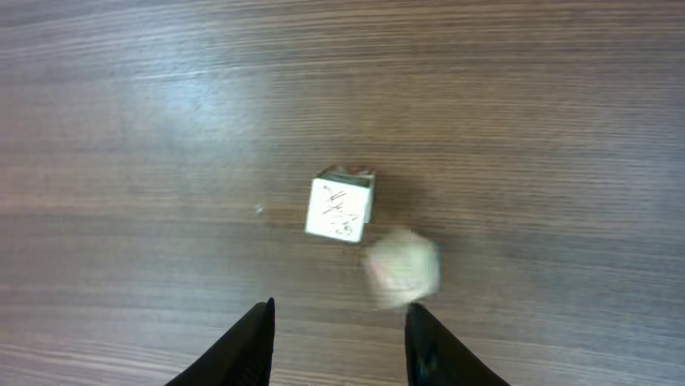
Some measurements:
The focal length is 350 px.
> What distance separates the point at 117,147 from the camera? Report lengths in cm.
26.4 centimeters
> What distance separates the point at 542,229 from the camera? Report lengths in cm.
23.1 centimeters
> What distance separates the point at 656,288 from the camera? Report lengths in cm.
22.9 centimeters
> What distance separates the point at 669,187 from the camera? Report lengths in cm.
21.5 centimeters
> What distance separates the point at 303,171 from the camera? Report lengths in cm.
24.7 centimeters
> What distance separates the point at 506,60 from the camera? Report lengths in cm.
21.3 centimeters
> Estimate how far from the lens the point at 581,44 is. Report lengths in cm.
20.6 centimeters
